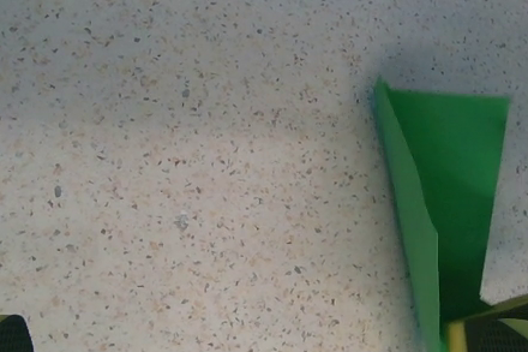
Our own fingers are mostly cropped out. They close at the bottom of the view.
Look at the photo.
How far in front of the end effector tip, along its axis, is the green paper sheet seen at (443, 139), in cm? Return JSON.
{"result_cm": 22.0}
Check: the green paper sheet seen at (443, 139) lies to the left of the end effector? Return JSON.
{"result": false}
